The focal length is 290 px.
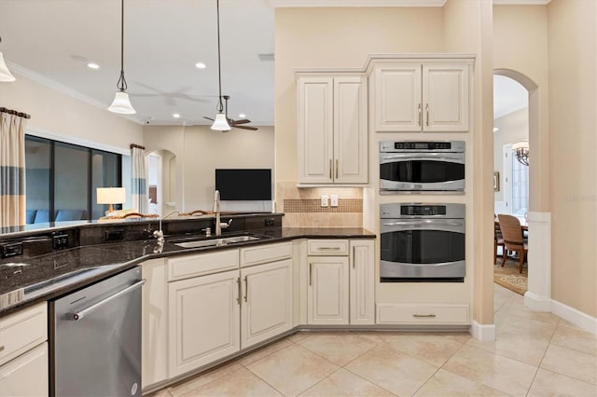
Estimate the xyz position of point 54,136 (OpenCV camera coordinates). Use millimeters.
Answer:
(-4264, -1084, 5078)

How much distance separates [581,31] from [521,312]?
2.79 metres

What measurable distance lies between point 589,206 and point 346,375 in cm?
268

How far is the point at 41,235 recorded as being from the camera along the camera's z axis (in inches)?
70.5

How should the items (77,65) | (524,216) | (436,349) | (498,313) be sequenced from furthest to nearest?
(524,216)
(77,65)
(498,313)
(436,349)

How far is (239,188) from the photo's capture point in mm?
7926

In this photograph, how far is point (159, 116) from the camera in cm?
714

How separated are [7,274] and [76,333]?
0.46 meters

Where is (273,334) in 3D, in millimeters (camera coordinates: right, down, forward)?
(-201, 1102, 2359)

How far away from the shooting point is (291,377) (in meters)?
1.98

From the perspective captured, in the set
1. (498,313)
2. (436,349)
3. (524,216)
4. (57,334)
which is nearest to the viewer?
(57,334)

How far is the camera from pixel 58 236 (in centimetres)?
189

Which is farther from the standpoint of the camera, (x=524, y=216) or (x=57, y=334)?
(x=524, y=216)

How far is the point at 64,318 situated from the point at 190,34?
3.49 metres

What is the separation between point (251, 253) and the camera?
2.22 meters

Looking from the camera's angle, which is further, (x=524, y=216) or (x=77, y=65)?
(x=524, y=216)

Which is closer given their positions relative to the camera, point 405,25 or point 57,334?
point 57,334

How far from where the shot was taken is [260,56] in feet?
13.6

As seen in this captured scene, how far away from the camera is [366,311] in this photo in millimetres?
2582

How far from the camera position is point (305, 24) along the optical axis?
3244mm

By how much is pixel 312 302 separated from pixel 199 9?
3237 mm

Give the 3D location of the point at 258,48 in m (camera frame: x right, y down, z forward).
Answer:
(-0.54, -2.03, 3.95)

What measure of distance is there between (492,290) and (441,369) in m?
0.86
